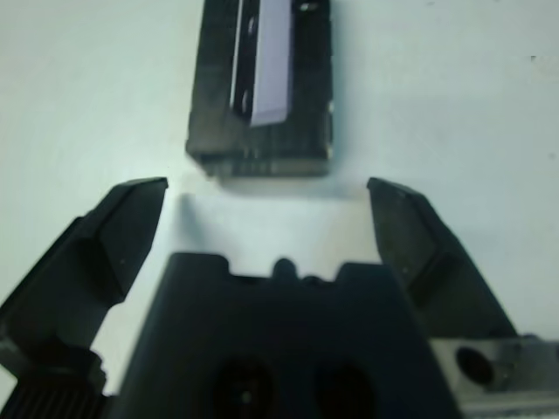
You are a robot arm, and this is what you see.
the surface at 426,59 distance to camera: 0.134 m.
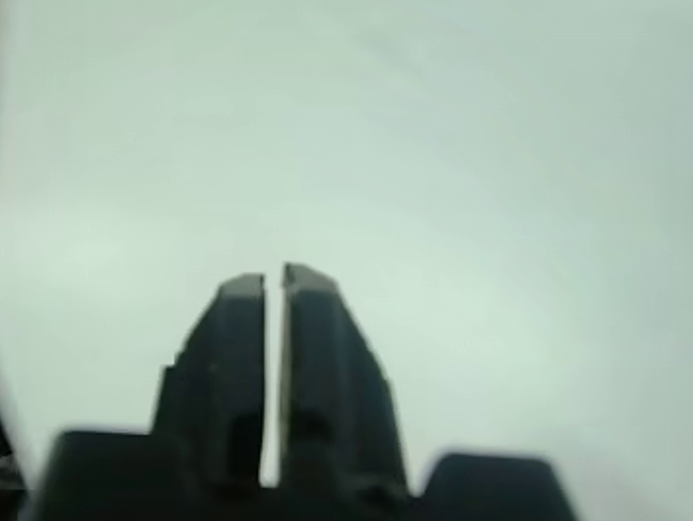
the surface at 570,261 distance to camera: 0.174 m.
